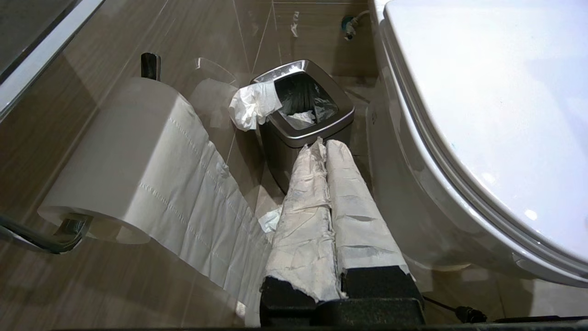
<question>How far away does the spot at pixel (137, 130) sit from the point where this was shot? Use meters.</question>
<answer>0.189 meters</answer>
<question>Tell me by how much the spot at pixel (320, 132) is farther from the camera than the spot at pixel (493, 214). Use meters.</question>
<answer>0.279 meters</answer>
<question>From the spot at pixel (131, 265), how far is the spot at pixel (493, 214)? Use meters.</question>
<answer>0.396 meters</answer>
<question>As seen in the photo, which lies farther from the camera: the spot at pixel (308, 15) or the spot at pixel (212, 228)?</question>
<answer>The spot at pixel (308, 15)</answer>
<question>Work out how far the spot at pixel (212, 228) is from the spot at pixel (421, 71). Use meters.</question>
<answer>0.373 meters</answer>
